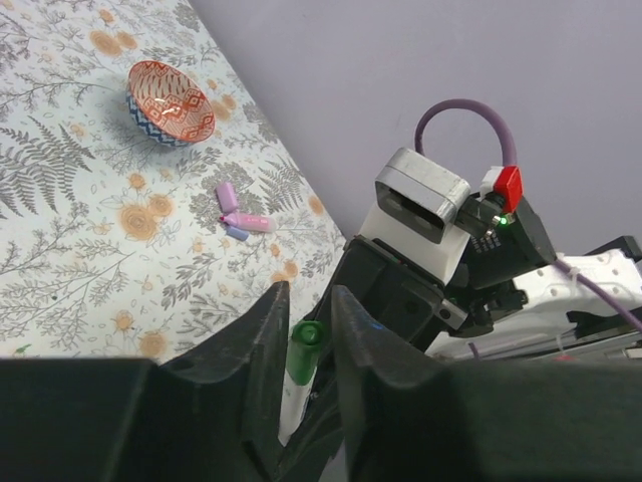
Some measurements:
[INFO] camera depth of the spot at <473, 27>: 59.3cm.
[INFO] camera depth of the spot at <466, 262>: 27.1cm.
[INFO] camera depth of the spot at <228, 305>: 49.2cm.
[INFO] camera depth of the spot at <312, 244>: 68.5cm.
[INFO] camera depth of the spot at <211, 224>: 52.8cm.
